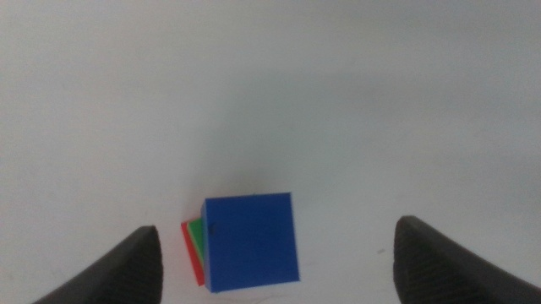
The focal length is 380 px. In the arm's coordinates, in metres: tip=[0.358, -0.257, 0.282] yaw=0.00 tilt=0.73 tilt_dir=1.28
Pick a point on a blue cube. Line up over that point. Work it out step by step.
Blue cube: pixel (252, 241)
Where the gripper would land: (239, 260)
Offset right in the image ≈ 0.007 m
Offset up in the image ≈ 0.011 m
Image right, in the arm's axes = (cos(yaw), sin(yaw)) = (cos(0.00), sin(0.00)) = (1.000, 0.000)
Image up, in the arm's axes = (-sin(yaw), cos(yaw)) = (0.000, 1.000)
Move = offset right × image right + offset up × image up = 0.007 × (1.000, 0.000) + 0.011 × (0.000, 1.000) = (0.007, 0.011) m
Goal = tip + move = (0.358, -0.257) + (0.007, 0.011) = (0.365, -0.246) m
Length of the move = √(0.007² + 0.011²) = 0.013 m
Lined up to begin with (within 0.02 m)? 0.013 < 0.02, so yes
